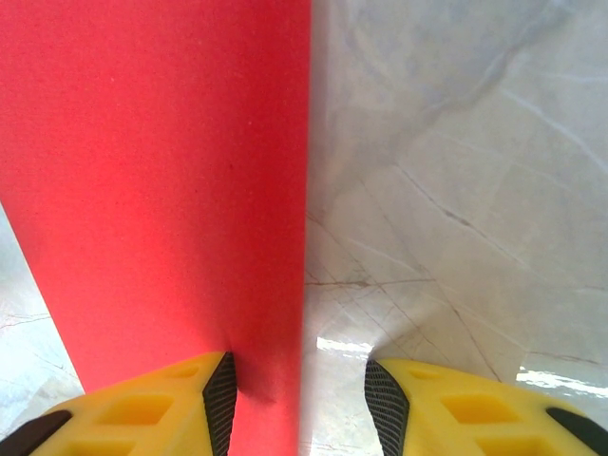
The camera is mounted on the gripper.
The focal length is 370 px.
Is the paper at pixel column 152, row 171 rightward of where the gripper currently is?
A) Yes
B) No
B)
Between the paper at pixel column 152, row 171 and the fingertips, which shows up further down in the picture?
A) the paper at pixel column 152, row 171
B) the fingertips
B)
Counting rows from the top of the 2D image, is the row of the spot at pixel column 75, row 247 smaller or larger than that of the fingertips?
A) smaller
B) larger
A)
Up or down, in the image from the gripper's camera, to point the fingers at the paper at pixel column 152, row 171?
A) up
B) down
A)
